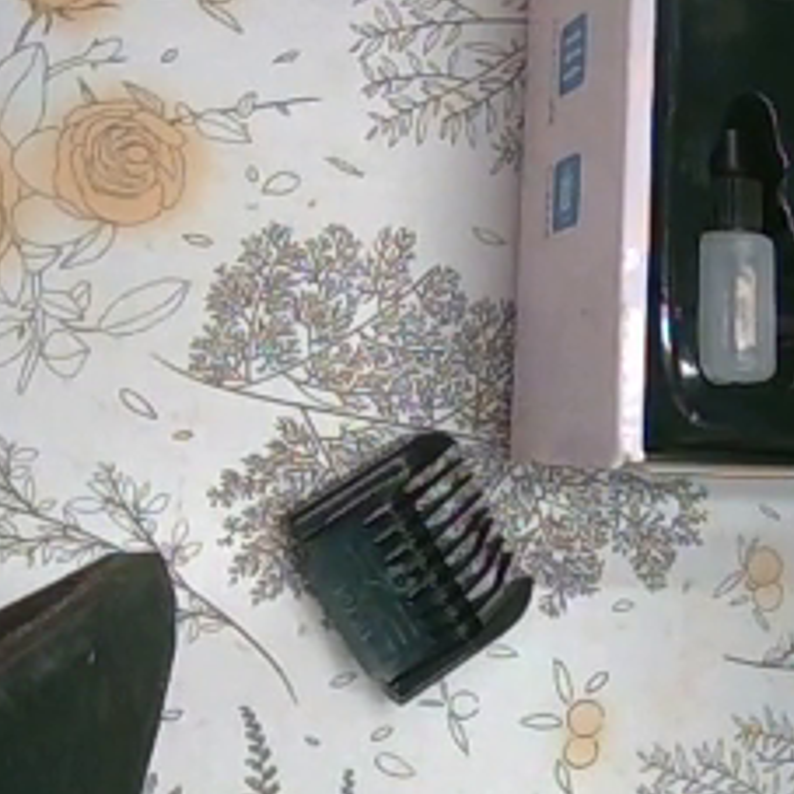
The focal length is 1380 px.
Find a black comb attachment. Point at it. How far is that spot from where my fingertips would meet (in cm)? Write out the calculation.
Where the fingertips would meet: at (568, 595), depth ≈ 14.9 cm
Black comb attachment: at (403, 554), depth ≈ 30.3 cm
Forward = object depth - fingertip depth = 30.3 - 14.9 = 15.4 cm
Right of the fingertips ≈ -3.8 cm
Down from the fingertips ≈ 1.0 cm
Total distance = √(forward² + right² + down²) = √(15.4² + (-3.8)² + 1.0²) = 15.9 cm
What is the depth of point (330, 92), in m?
0.305
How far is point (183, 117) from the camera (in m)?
0.292
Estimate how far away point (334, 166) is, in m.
0.305
